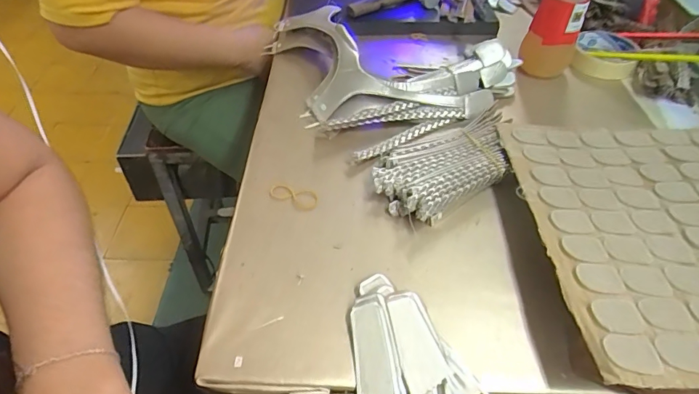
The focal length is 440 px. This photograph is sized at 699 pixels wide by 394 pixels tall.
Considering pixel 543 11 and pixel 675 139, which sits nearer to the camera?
pixel 675 139

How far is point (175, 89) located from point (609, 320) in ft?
2.167

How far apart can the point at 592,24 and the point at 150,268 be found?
1.166 metres

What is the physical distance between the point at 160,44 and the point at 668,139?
0.623 metres

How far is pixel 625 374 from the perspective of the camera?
27.0 cm

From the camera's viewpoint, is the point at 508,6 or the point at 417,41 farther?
the point at 508,6

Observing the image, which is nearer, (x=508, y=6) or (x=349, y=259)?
(x=349, y=259)

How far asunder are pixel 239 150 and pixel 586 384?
592 mm

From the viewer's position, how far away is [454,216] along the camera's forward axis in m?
0.417

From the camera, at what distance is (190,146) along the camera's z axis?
0.781 m

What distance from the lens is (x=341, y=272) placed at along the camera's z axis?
373 millimetres

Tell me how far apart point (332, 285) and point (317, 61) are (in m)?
0.337

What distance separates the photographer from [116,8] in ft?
1.753

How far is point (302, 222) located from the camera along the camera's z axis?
0.413m

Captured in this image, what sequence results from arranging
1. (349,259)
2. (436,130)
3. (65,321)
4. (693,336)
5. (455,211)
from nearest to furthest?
(65,321), (693,336), (349,259), (455,211), (436,130)

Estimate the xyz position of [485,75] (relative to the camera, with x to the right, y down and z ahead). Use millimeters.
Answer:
(164, -147, 530)

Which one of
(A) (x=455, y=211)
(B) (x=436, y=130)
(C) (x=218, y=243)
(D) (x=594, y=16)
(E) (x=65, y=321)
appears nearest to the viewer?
(E) (x=65, y=321)

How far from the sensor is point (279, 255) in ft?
1.262

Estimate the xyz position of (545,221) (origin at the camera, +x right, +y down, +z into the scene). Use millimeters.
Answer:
(163, 20, 363)

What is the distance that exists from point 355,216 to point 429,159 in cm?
9.2

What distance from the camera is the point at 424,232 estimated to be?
0.406 meters

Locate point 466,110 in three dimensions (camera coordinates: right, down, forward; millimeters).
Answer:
(137, -100, 510)

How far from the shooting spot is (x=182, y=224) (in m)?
0.970
